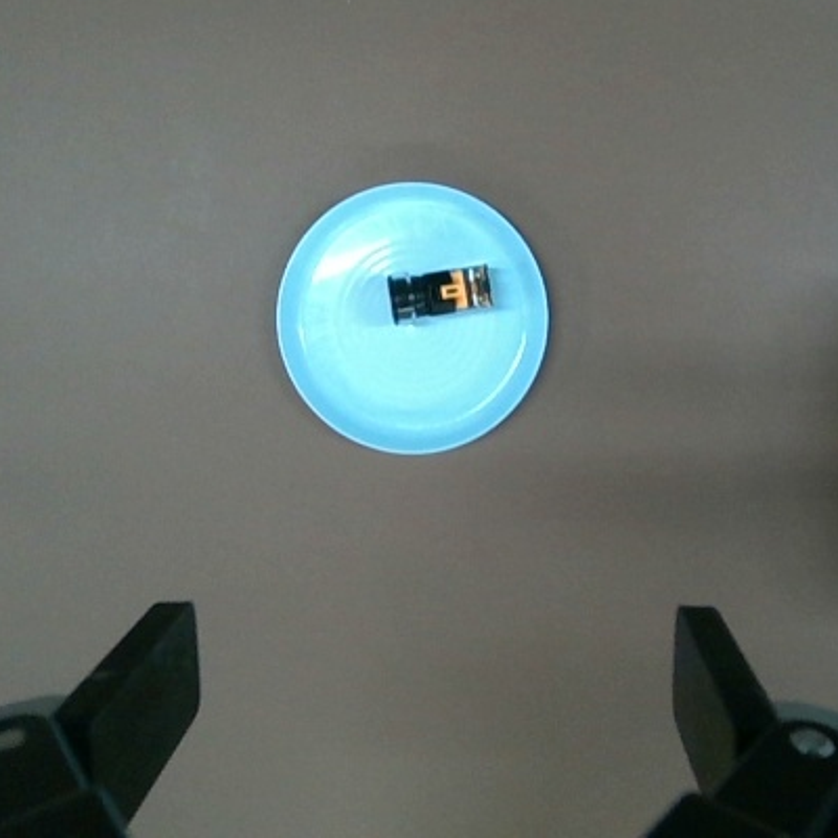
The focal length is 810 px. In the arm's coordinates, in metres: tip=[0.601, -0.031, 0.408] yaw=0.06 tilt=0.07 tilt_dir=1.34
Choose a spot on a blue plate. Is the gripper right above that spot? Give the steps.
Blue plate: pixel (426, 386)
Going straight down, the gripper lands at: (461, 421)
Error right in the image ≈ -0.025 m
Error up in the image ≈ 0.025 m
Image right, in the arm's axes = (cos(yaw), sin(yaw)) = (cos(0.06), sin(0.06)) = (0.998, 0.060)
Image up, in the arm's axes = (-sin(yaw), cos(yaw)) = (-0.060, 0.998)
Move = error right × image right + error up × image up = -0.025 × (0.998, 0.060) + 0.025 × (-0.060, 0.998) = (-0.026, 0.023) m
Goal = tip + move = (0.601, -0.031) + (-0.026, 0.023) = (0.575, -0.008) m
Distance to move = √((-0.026)² + 0.023²) = 0.035 m
Lined up (within 0.02 m)? 0.035 ≥ 0.02, so no
